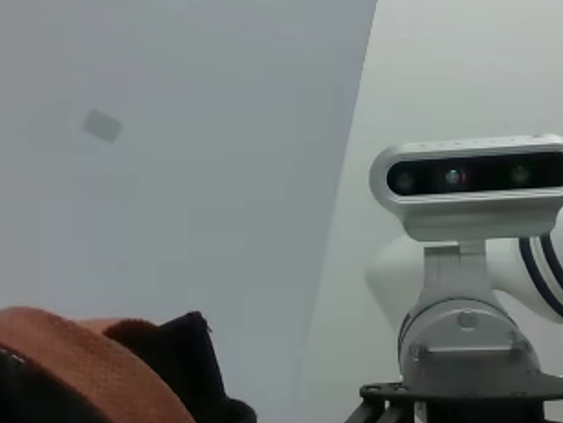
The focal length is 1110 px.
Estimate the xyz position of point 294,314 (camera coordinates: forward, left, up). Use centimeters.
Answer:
(91.4, -1.0, -8.3)

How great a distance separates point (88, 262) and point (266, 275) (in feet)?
0.486

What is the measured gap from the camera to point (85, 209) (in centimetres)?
92.0

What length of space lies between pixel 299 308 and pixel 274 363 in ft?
0.162

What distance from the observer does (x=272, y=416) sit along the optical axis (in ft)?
2.999

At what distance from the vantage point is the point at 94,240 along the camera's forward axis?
0.920 meters

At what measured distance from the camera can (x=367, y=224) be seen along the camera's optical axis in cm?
258.5

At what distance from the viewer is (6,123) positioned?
922 mm

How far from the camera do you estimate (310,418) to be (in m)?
2.646

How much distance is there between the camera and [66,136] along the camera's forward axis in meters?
0.920

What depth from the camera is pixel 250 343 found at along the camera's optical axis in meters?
0.915

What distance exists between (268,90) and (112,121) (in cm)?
13.2

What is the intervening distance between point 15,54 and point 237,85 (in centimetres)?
19.0

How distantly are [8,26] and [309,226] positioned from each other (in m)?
0.302

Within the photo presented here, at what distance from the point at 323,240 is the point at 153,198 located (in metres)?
0.144

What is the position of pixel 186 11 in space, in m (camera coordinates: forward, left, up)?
(0.913, 0.078, 0.165)

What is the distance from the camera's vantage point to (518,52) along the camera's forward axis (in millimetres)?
2462

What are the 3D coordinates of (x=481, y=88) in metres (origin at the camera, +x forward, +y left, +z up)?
(2.473, -0.430, 0.268)
